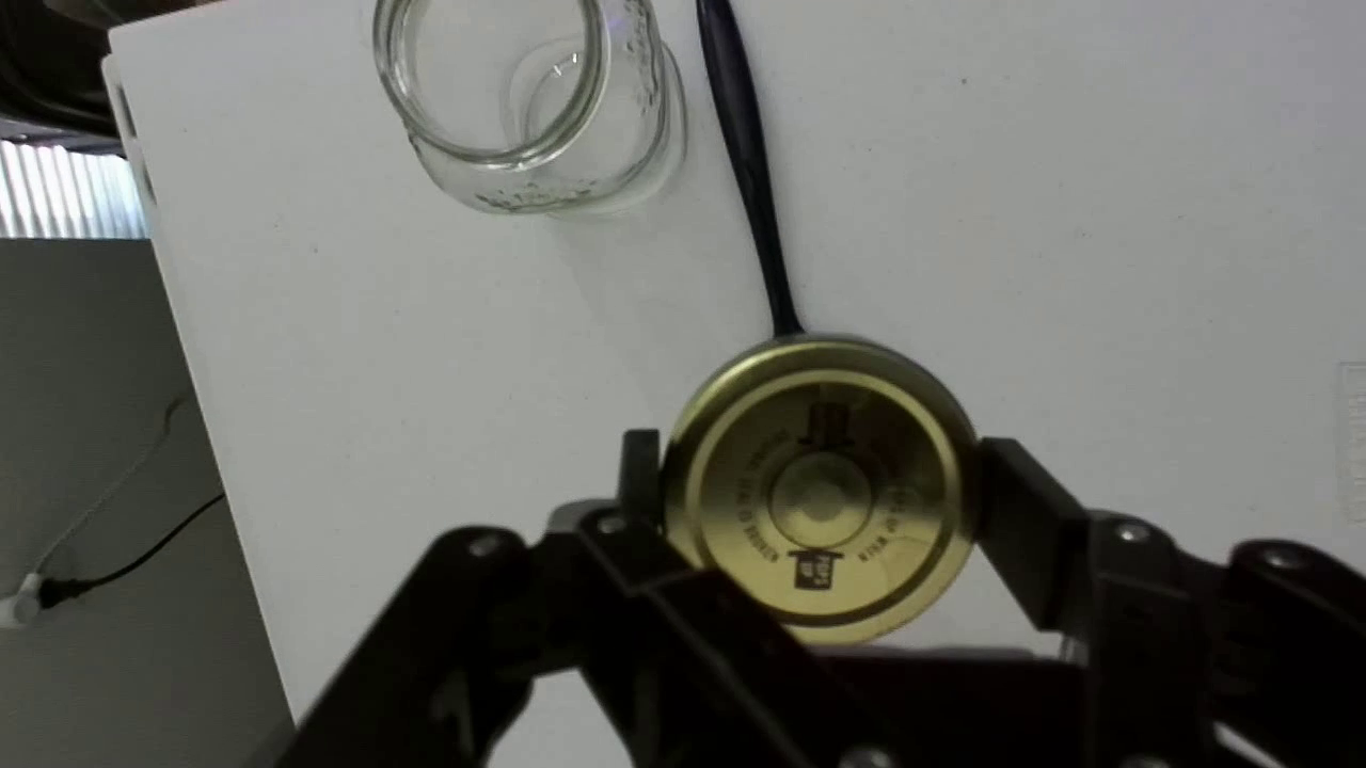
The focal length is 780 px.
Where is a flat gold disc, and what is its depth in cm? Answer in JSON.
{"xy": [819, 428], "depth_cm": 15.4}
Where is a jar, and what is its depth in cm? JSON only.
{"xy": [620, 138], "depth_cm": 23.4}
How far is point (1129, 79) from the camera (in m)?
0.345
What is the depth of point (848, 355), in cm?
15.1
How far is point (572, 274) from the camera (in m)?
0.386
